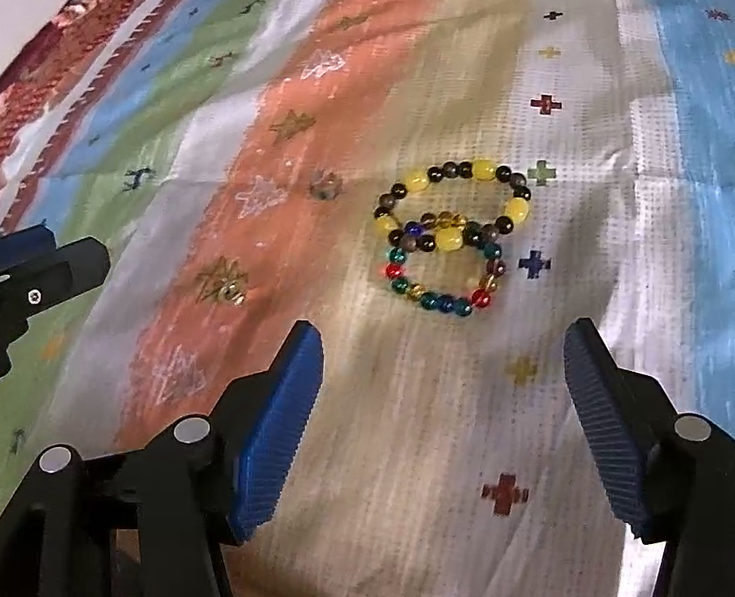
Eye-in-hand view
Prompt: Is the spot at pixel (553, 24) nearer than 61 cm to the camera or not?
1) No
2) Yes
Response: 2

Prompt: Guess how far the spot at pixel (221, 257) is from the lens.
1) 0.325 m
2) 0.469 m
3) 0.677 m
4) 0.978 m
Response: 1

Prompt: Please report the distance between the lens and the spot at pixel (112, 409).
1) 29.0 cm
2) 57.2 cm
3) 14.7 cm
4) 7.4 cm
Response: 1

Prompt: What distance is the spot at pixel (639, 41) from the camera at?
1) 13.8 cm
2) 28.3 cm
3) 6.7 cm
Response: 2

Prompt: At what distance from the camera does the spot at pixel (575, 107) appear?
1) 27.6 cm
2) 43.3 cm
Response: 1

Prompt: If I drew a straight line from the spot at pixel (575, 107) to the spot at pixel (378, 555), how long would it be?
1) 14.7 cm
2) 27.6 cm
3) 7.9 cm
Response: 2

